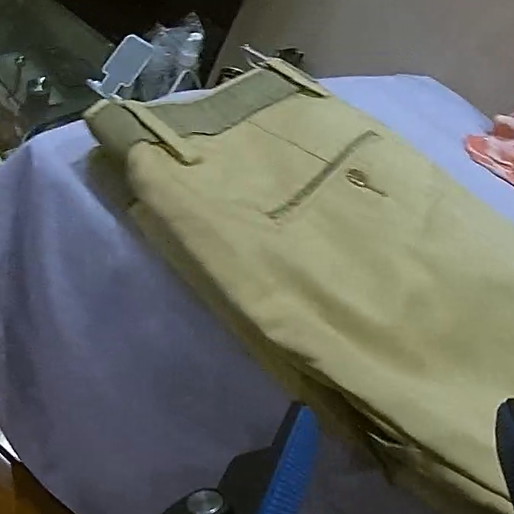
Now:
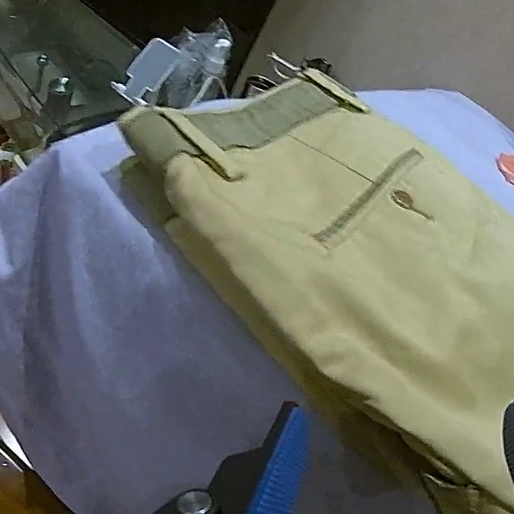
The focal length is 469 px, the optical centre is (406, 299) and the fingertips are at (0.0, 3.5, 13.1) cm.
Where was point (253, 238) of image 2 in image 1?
[206, 217]
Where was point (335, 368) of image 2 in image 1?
[278, 332]
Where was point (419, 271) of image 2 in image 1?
[370, 244]
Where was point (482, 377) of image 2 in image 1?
[433, 344]
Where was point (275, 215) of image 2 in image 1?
[229, 196]
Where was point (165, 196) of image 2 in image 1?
[126, 182]
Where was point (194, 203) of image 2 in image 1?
[152, 187]
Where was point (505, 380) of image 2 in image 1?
[457, 347]
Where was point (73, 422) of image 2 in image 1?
[52, 408]
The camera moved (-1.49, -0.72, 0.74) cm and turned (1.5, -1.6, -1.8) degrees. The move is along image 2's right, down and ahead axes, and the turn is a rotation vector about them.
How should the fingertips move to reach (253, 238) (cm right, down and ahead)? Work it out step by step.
Same point in image 1: (206, 217)
Lens distortion: too large to triangulate
Estimated depth: about 14.9 cm
Right of the camera: about -5.1 cm
Down from the camera: about -2.0 cm
From the fingertips = (right, down, depth) - fingertips = (-5.1, -2.0, 14.9) - (0.0, 3.5, 13.1) = (-5.1, -5.5, 1.8) cm
Is that point where the fingertips would close? no
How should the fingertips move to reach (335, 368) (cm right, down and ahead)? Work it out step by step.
Same point in image 1: (278, 332)
Lens distortion: small
Corrected for the turn = (278, 332) rotated by (-1.5, 1.6, 1.8) degrees = (291, 340)
Parallax in x = 291 - 335 = -44 px
Pixels from centre = 291 - 406 = -115 px
Depth = (focal length * move right - pixels from centre * move ahead) / parallax = (469 * (-1.49) - (-115) * 0.74) / (-44) = (-698.81 - (-85.1)) / (-44) = -613.71 / (-44) = 13.9 cm
Right of the camera = (x - centre x) * depth / focal length = (335 - 406) * 13.9 / 469 = -2.1 cm
Down from the camera = (y - centre y) * depth / focal length = (368 - 299) * 13.9 / 469 = 2.0 cm
From the fingertips = (right, down, depth) - fingertips = (-2.1, 2.0, 13.9) - (0.0, 3.5, 13.1) = (-2.1, -1.5, 0.8) cm
Is that point where the fingertips would close? maybe
